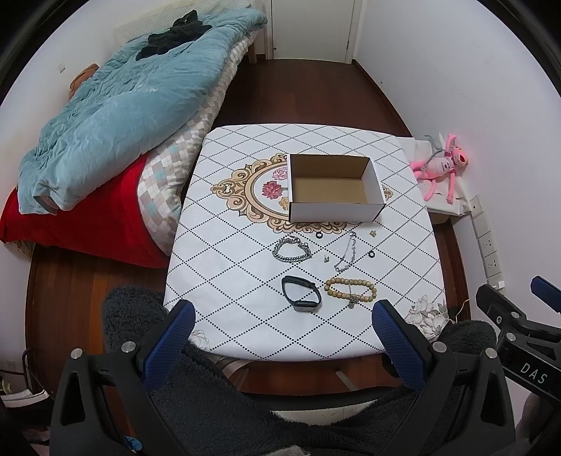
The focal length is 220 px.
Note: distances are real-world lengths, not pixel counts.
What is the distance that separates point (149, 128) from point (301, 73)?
5.827 ft

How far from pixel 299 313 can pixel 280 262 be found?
9.9 cm

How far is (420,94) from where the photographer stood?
0.87 m

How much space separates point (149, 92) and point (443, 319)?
90.8 centimetres

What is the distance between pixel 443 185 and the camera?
0.78m

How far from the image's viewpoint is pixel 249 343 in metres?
0.33

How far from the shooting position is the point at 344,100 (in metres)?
1.36

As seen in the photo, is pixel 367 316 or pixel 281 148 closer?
pixel 367 316

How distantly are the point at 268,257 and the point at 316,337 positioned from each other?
0.17 metres

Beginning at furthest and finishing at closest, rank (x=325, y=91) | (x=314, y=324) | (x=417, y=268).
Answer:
(x=325, y=91) → (x=417, y=268) → (x=314, y=324)

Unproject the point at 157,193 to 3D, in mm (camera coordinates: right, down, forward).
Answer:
(-294, -106, 443)

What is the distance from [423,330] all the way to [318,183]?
388mm

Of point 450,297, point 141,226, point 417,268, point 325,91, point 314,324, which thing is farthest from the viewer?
point 325,91

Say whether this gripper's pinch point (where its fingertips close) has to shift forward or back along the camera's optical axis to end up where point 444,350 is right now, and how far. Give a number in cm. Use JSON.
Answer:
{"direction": "back", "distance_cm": 7.2}

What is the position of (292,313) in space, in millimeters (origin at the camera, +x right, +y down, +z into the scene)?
(18, 130, 356)

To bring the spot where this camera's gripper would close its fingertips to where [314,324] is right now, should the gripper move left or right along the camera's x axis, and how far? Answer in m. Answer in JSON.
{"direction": "right", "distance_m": 0.057}

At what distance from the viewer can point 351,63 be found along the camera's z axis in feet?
5.67

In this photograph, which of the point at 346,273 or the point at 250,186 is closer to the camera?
the point at 346,273

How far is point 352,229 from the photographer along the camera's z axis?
16.54 inches

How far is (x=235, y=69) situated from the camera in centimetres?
85.0

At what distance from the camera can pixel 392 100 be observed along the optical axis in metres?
1.23

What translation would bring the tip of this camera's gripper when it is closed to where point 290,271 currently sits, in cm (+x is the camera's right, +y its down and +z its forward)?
(1.6, 2.5, 25.6)

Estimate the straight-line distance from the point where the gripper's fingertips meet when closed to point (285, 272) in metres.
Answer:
0.26

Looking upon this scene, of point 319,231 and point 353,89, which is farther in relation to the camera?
point 353,89

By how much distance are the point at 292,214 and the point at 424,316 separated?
1.111 ft

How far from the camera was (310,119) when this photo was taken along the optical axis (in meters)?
1.24

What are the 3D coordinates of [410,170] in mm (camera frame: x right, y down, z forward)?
(351, -185, 492)
